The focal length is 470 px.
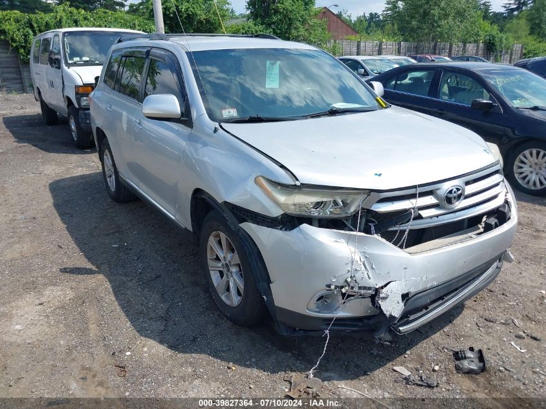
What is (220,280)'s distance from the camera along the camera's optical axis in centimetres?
352

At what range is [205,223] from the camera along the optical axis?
3468mm

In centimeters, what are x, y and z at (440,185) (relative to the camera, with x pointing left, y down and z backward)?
(-101, -11, -286)

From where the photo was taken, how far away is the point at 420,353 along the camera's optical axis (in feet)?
10.4

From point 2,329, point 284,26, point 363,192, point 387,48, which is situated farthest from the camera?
point 387,48

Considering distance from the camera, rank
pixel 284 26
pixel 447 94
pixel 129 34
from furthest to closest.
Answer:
pixel 284 26
pixel 129 34
pixel 447 94

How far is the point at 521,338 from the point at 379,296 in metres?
1.40

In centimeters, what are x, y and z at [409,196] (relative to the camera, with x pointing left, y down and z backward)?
(-80, -5, -277)

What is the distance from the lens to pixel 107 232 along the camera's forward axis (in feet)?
17.4

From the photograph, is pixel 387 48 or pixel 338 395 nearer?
pixel 338 395

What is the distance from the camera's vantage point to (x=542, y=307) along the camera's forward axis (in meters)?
3.68

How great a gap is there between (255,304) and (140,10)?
1059 inches

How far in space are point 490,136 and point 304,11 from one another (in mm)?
18862

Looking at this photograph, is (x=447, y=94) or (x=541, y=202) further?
(x=447, y=94)

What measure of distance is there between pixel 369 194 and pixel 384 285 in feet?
1.69

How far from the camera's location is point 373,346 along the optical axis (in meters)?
3.25

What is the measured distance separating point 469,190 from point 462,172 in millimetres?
134

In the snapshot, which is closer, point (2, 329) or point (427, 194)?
point (427, 194)

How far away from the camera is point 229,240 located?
3191 mm

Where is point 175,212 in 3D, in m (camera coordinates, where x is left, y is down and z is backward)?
(0.83, 0.07, -4.01)

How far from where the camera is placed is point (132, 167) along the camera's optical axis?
4.94 meters

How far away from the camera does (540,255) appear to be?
15.0 ft

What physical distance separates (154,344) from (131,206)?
309 centimetres
